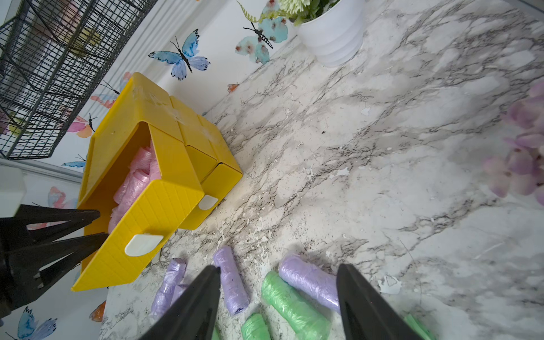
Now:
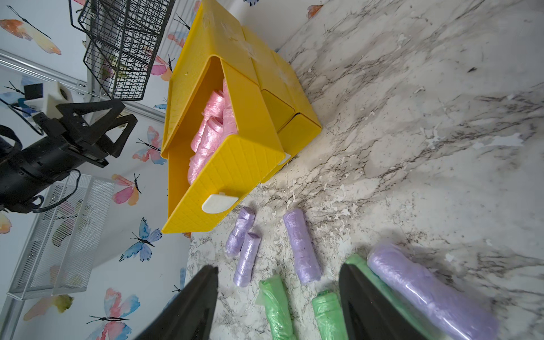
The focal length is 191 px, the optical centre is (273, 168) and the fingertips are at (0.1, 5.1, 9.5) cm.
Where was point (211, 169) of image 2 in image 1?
[136, 210]
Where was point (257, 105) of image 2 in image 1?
[180, 158]
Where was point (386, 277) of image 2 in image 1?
[291, 280]
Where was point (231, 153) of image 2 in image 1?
[155, 194]
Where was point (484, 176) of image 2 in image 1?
[337, 194]
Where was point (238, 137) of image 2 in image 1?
[161, 181]
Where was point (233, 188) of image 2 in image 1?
[159, 228]
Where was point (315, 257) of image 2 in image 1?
[242, 286]
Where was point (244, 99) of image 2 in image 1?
[168, 153]
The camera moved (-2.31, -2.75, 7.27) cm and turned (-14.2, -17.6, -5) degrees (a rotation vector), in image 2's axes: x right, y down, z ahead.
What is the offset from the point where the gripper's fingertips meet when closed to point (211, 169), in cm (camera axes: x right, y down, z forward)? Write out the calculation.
Same point in image 1: (136, 210)
Lens distortion: small, but non-square pixels can throw off triangulation
Estimated depth ~ 18.5 cm
Right of the camera = (x - centre x) * depth / focal length = (211 - 273) * 18.5 / 191 = -6.0 cm
Down from the camera = (y - centre y) * depth / focal length = (169 - 168) * 18.5 / 191 = 0.1 cm
Offset = (right, down, depth) - fingertips = (-6.0, 0.1, 18.5) - (0.1, 5.1, 9.5) = (-6.1, -5.0, 9.0) cm
Would the fingertips close on that exact spot? no
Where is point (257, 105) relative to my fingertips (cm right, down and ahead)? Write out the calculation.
Same point in image 1: (180, 158)
Lens distortion: small, but non-square pixels can throw off triangulation
Estimated depth ~ 21.9 cm
Right of the camera ~ -1.8 cm
Down from the camera ~ -6.7 cm
Offset = (right, down, depth) - fingertips = (-1.8, -6.7, 21.9) - (0.1, 5.1, 9.5) = (-1.9, -11.8, 12.4) cm
Would the fingertips close on that exact spot? no
